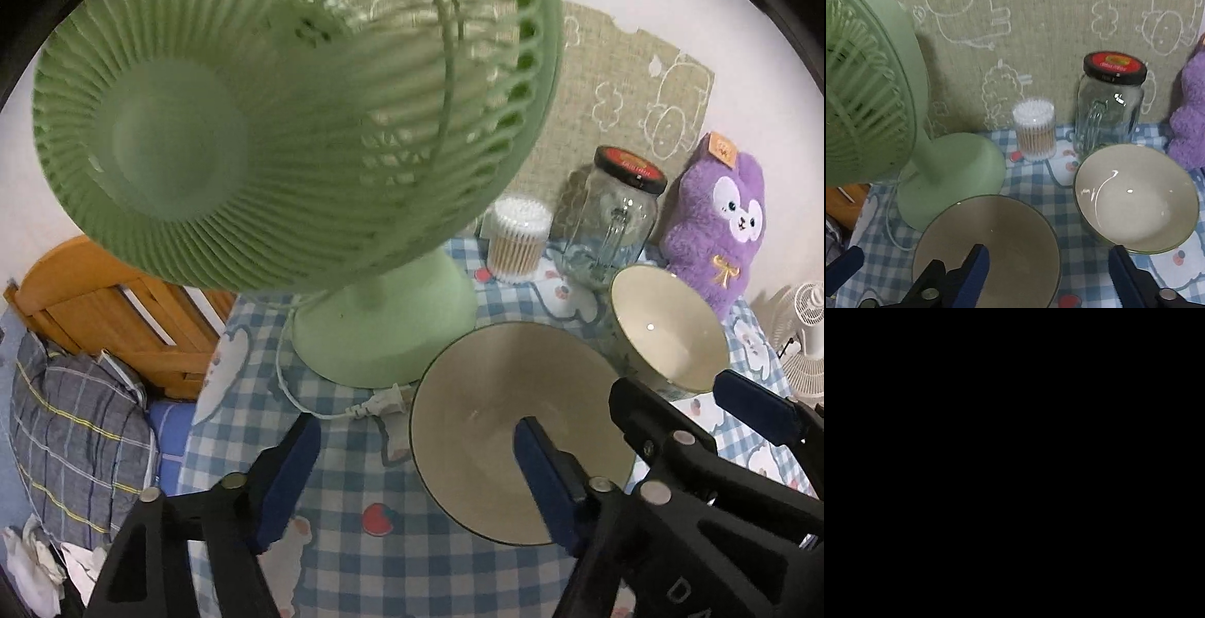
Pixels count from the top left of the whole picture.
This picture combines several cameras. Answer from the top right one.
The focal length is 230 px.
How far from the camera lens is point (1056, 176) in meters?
0.292

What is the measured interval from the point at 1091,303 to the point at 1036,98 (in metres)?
0.260

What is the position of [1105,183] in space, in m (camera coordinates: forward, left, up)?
(0.221, -0.094, -0.030)

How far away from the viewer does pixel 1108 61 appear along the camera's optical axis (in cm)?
21.9

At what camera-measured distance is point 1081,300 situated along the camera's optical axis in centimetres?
17.8

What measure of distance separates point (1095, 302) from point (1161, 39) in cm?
33.7

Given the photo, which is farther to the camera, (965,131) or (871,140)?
(965,131)

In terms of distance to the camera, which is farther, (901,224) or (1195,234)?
(901,224)

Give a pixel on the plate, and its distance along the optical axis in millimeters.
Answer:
(1016, 269), 185 millimeters

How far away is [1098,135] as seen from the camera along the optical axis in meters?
0.245

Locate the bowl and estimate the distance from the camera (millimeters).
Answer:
[1137, 197], 216 millimeters

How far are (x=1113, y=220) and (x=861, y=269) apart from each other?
13.26 inches

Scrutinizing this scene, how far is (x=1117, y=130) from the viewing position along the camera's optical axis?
23.7 centimetres

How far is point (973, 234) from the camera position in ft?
0.658

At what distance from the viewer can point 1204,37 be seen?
7.90 inches

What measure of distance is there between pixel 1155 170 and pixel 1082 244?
113 mm

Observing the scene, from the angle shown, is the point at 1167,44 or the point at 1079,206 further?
the point at 1167,44

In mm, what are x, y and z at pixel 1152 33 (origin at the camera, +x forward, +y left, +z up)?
(234, -172, 173)
